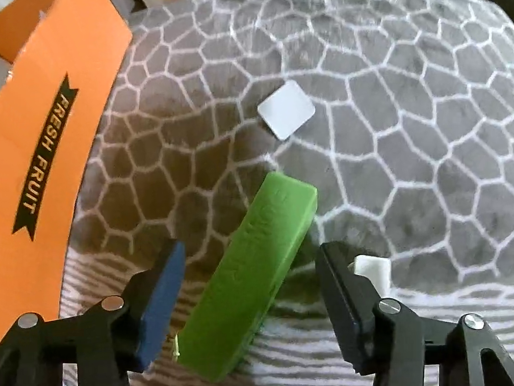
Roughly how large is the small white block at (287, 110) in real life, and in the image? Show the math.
Real size ≈ 2.3 cm
Endpoints: (273, 93), (300, 126)
Size in the image = √((300 − 273)² + (126 − 93)²) = 43 px
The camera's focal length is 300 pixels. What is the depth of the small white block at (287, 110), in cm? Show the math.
Distance = focal length × real size ÷ size in the image = 300 × 2.3 ÷ 43 = 16.0 cm
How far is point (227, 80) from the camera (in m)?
0.194
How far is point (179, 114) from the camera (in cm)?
19.0
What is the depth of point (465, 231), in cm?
12.1
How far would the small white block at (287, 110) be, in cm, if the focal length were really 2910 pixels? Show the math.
Distance = focal length × real size ÷ size in the image = 2910 × 2.3 ÷ 43 = 155.7 cm
